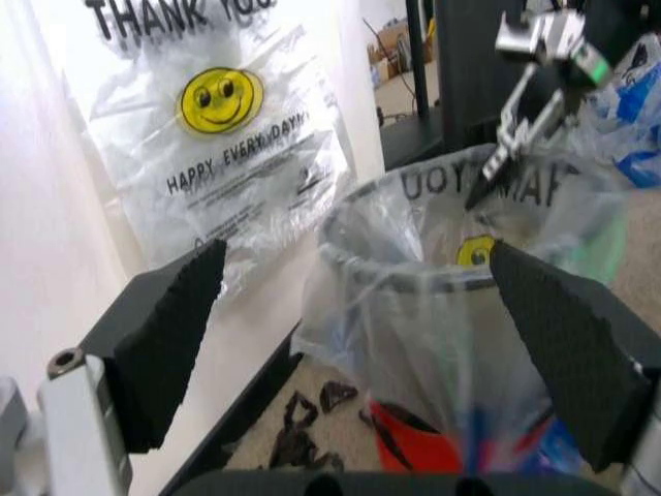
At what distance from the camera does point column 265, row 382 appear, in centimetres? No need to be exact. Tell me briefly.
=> Looking through the camera, point column 265, row 382 is about 57 centimetres away.
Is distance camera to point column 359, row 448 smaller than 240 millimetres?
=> No
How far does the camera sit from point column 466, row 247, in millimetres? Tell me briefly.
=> The camera is separated from point column 466, row 247 by 376 millimetres.
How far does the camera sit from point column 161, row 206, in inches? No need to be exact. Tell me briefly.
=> The estimated depth of point column 161, row 206 from the camera is 15 inches.
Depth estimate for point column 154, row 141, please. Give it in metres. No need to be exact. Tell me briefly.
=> Point column 154, row 141 sits 0.37 metres from the camera.
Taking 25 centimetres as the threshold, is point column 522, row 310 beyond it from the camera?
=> No
